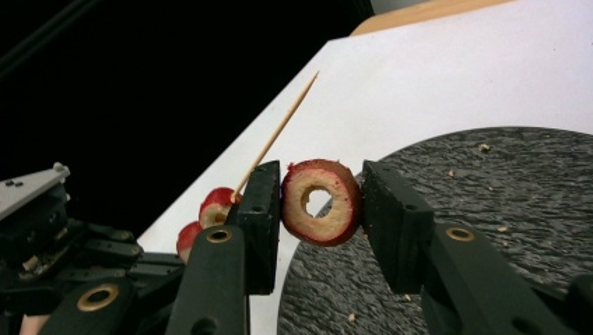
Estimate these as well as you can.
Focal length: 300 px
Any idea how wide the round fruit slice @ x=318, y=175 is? ~2.3 cm.
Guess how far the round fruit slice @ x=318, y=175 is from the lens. ~8.6 cm.
